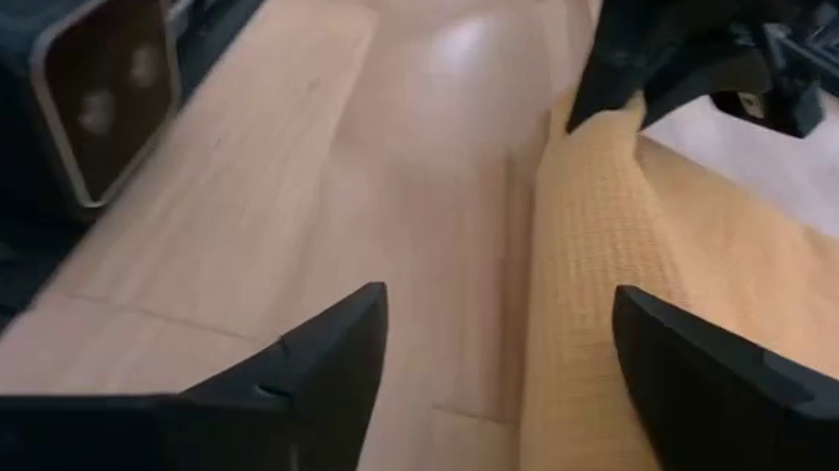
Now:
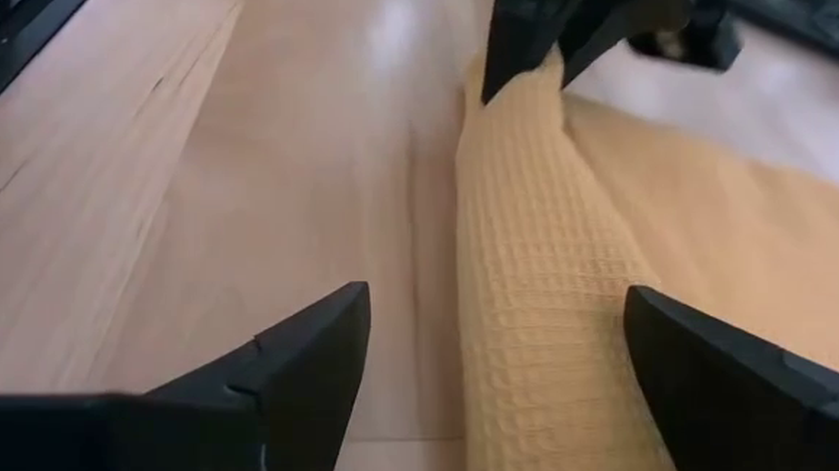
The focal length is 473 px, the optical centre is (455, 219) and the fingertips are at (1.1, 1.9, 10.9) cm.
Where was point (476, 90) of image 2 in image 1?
[561, 120]
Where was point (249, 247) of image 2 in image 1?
[385, 236]
